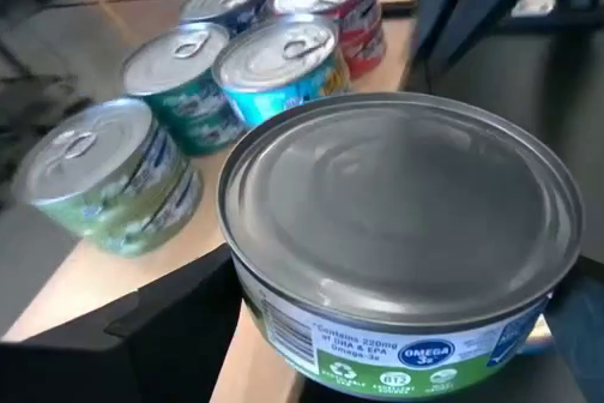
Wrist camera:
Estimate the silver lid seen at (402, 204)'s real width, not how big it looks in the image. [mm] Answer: Around 80 mm
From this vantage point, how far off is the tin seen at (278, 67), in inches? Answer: Around 9.2 in
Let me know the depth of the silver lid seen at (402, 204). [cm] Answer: Around 8.8 cm
